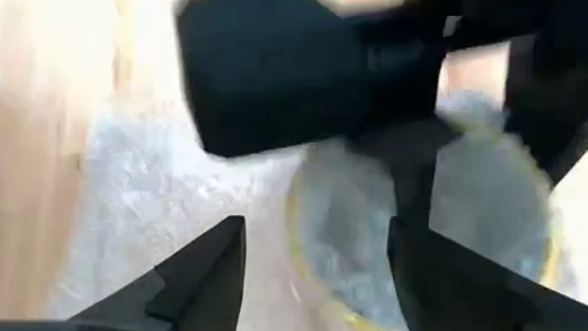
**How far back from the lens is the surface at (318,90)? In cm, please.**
about 10.1 centimetres

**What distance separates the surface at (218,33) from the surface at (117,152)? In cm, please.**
about 21.0 centimetres

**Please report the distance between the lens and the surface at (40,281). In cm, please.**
about 25.1 centimetres

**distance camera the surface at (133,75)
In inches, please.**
about 11.9 inches

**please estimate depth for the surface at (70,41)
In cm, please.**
about 31.4 centimetres

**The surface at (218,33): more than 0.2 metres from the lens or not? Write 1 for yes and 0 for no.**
0

